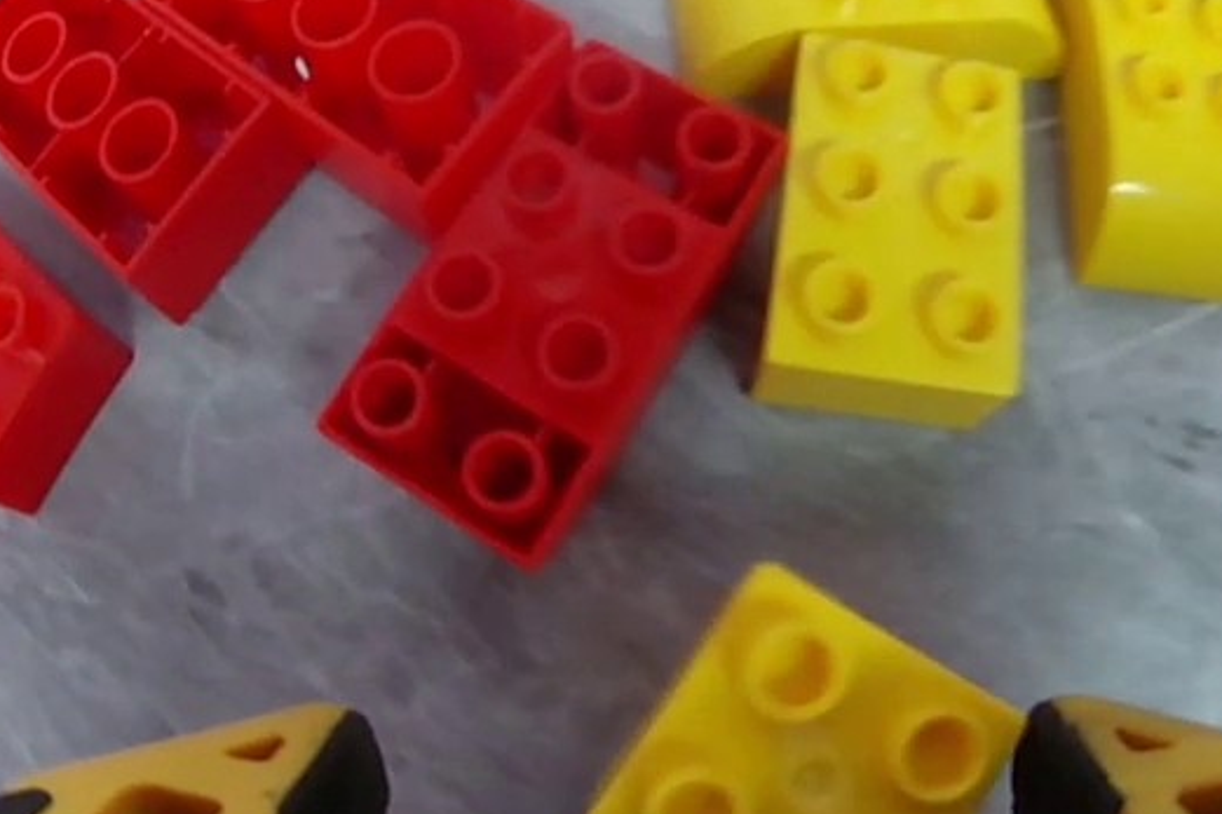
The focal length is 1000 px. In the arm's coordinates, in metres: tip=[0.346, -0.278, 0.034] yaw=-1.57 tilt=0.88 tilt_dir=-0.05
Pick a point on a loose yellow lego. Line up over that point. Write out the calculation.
Loose yellow lego: at (805, 765)
Going straight down, the gripper lands at: (727, 752)
Offset right in the image: about 0.007 m
Offset up in the image: about -0.001 m
Image right, in the arm's axes = (cos(yaw), sin(yaw)) = (cos(-1.57), sin(-1.57)) = (0.001, -1.000)
Image up, in the arm's axes = (-sin(yaw), cos(yaw)) = (1.000, 0.001)
Move = offset right * image right + offset up * image up = 0.007 * (0.001, -1.000) + (-0.001) * (1.000, 0.001) = (-0.001, -0.007) m
Target = tip + move = (0.346, -0.278) + (-0.001, -0.007) = (0.345, -0.285) m
Distance to move = sqrt((-0.001)^2 + (-0.007)^2) = 0.007 m
Lined up already (within 0.02 m)? 0.007 < 0.02, so yes
